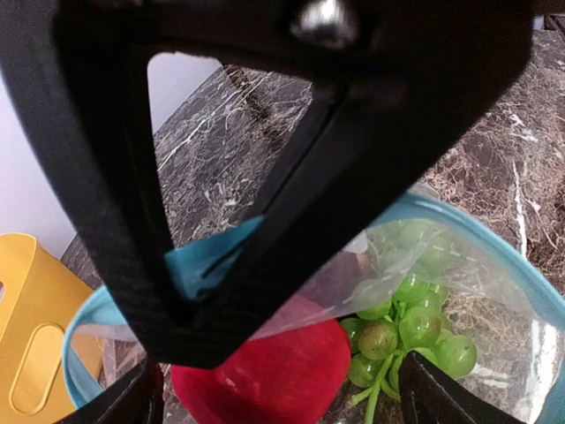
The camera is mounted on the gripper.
Is pixel (278, 266) more than 22mm from where the picture was taken?

Yes.

Between pixel (192, 202) and pixel (71, 408), which is further from where the shot was taken?

Pixel (192, 202).

Pixel (270, 194) or pixel (28, 212), which one's closer?

Pixel (270, 194).

Where along the depth axis is pixel (20, 222), counting from the camera?

About 390mm.

Is pixel (176, 199) in excess of 150mm from the lens?

Yes.

Based on this photo, what's the distance between pixel (192, 202) and pixel (270, 194)?

About 306mm.

